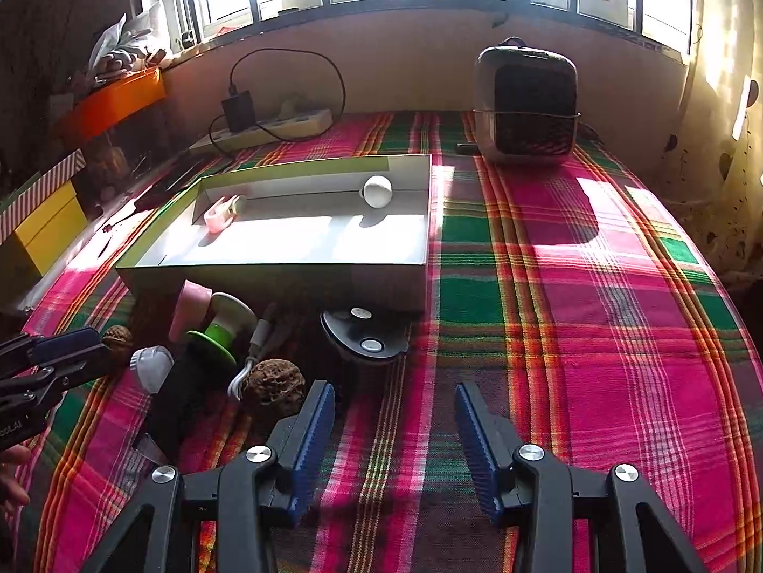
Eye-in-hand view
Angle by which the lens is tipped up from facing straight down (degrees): 47°
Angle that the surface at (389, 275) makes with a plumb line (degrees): 0°
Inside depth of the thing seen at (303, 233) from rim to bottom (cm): 3.4 centimetres
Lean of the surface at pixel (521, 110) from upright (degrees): 7°
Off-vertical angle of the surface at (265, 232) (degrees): 88°
